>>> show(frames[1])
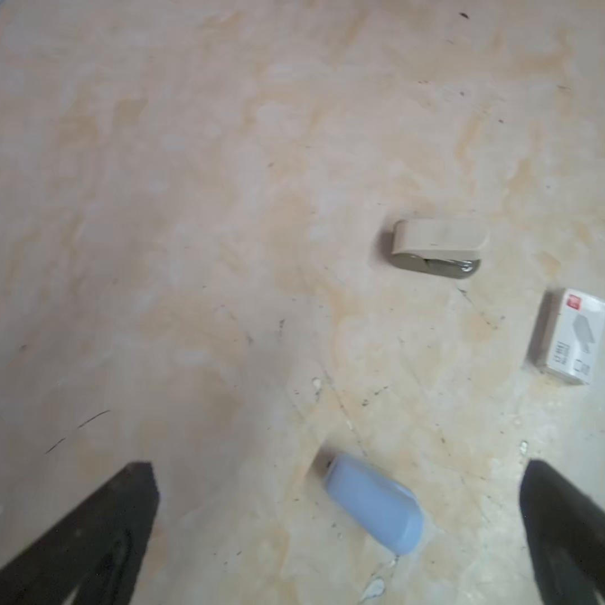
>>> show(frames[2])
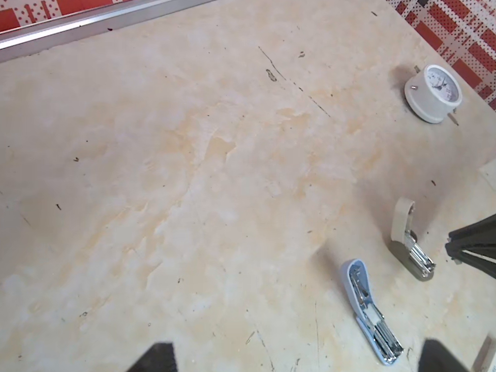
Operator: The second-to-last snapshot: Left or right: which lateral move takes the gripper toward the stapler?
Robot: right
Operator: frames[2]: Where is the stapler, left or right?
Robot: right
